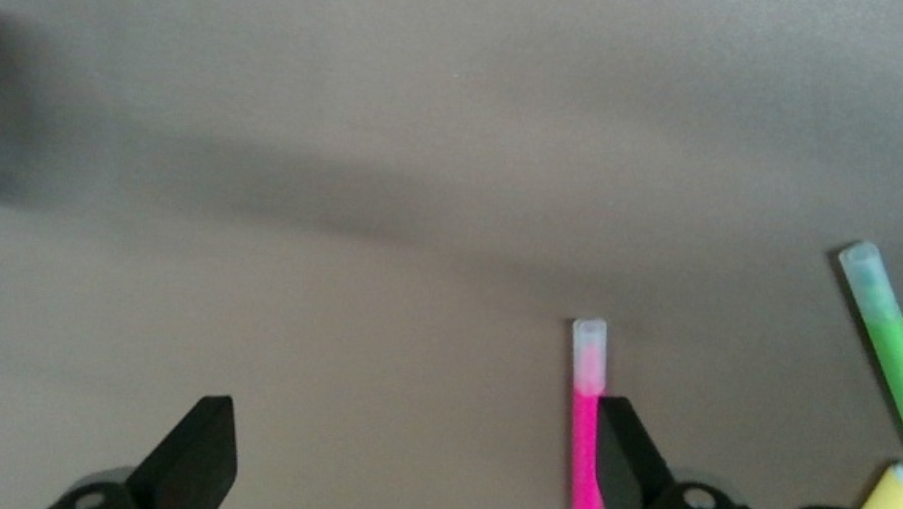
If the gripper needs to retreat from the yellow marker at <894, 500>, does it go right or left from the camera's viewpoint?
left
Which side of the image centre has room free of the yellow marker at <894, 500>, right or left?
left
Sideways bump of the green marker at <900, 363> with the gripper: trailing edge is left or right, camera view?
left
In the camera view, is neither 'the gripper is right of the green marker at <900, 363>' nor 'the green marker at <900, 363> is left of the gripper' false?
no
